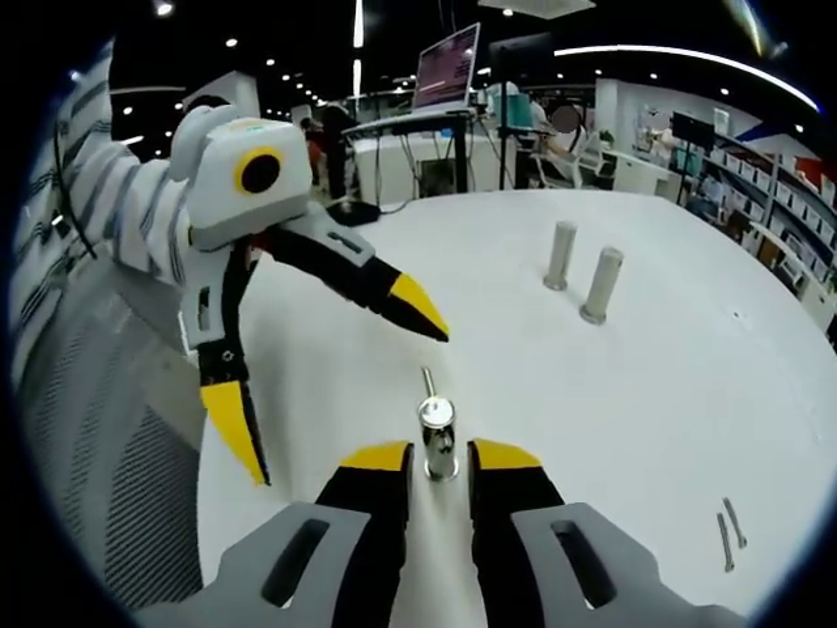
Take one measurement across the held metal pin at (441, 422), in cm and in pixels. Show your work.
Physical size ≈ 1.2 cm
Edges: (420, 424), (454, 422)
Size in pixels = √((454 - 420)² + (424 - 422)²) = 34 px
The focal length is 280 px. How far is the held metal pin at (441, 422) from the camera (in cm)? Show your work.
Depth = focal length · physical size / size in pixels = 280 · 1.2 / 34 = 9.9 cm
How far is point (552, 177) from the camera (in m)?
1.86
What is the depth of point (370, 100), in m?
3.86
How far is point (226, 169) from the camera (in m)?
0.09
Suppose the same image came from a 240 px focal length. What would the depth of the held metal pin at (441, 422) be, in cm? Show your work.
Depth = focal length · physical size / size in pixels = 240 · 1.2 / 34 = 8.5 cm
